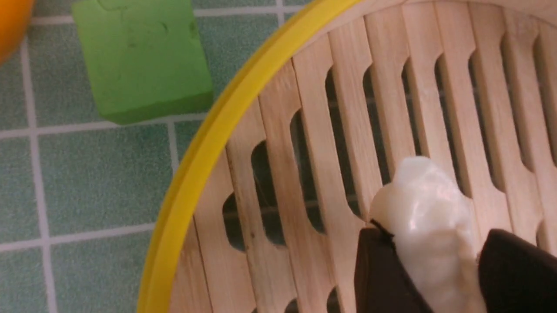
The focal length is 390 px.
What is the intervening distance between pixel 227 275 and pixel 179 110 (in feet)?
0.197

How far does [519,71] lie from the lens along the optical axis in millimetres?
151

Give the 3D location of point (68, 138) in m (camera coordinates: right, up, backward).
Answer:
(-0.078, 0.008, -0.146)

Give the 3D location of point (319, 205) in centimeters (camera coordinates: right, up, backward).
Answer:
(1.3, -1.5, -13.6)

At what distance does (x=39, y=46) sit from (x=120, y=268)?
0.287 ft

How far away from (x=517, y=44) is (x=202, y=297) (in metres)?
0.147

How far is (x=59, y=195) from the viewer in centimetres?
14.5

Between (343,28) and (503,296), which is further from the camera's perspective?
(343,28)

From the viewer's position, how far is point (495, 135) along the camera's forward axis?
0.149 m

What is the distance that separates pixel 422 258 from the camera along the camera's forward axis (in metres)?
0.105

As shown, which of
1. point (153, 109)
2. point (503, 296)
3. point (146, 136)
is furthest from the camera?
point (146, 136)

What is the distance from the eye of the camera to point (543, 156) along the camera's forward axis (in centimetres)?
15.1

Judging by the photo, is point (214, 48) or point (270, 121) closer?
point (270, 121)

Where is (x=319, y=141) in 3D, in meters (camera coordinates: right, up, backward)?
(0.013, 0.007, -0.135)

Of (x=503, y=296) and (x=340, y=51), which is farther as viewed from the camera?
(x=340, y=51)

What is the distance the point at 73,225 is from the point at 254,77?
3.71 inches

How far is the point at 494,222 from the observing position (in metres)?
0.147

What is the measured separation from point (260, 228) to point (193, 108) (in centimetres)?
5.1

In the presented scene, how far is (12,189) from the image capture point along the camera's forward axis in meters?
0.142

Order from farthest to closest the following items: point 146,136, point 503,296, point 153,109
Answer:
point 146,136 > point 153,109 > point 503,296

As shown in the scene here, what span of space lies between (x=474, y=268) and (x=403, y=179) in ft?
0.103

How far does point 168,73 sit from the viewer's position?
12.1cm

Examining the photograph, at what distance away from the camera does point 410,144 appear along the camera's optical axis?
143mm
